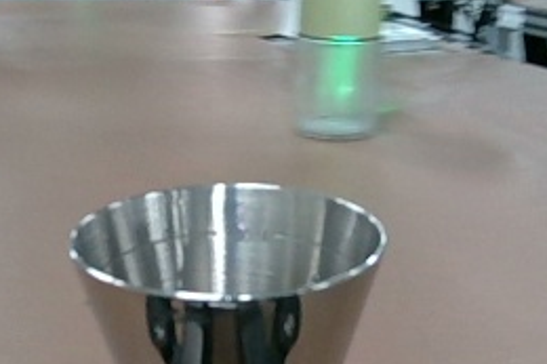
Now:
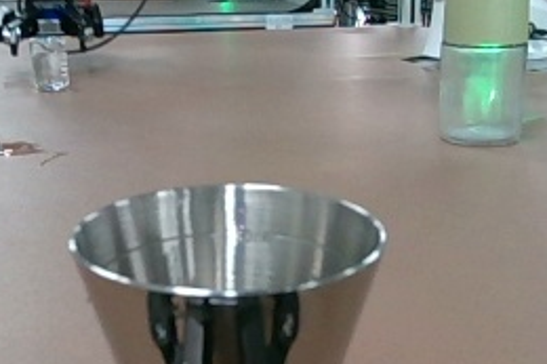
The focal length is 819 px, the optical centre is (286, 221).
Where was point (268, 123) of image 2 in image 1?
[117, 110]
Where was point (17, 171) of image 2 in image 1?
out of view
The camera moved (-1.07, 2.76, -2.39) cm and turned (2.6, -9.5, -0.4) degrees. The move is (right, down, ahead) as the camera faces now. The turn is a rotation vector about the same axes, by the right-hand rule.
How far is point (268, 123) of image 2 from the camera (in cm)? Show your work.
In image 1: (117, 110)
Lens distortion: small
With the camera's turn undone = (117, 110) rotated by (-2.6, 9.5, 0.4) degrees = (256, 149)
Disparity in y = 149 - 123 = 26 px
Pixels from centre = 149 - 221 = -72 px
Depth = (focal length * move down - pixels from centre * move ahead) / disparity = (819 * 2.76 - (-72) * (-2.39)) / 26 = (2260.44 - 172.08) / 26 = 2088.36 / 26 = 80.3 cm
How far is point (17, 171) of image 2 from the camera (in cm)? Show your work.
In image 1: out of view, so can't triangulate
Depth ≈ 62.9 cm
